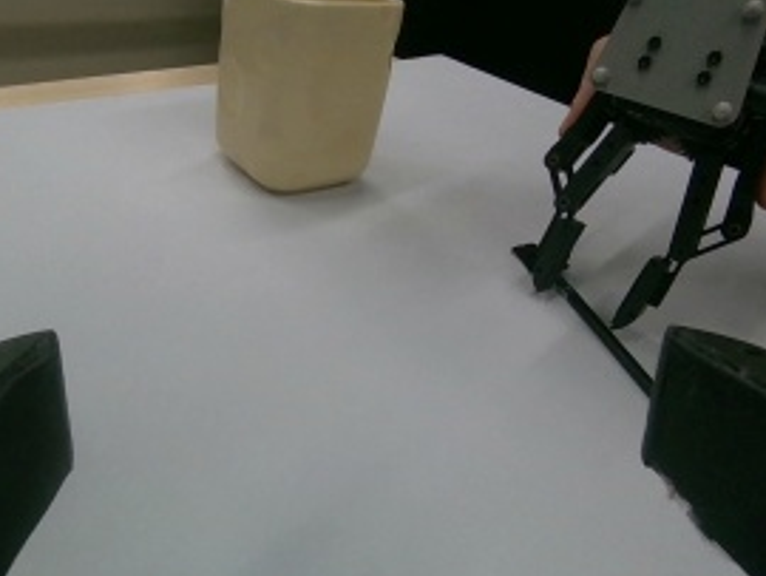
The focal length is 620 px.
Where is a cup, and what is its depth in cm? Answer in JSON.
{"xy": [310, 21], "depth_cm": 30.9}
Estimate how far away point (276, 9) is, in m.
0.309
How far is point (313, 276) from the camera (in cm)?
31.0
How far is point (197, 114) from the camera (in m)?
0.453
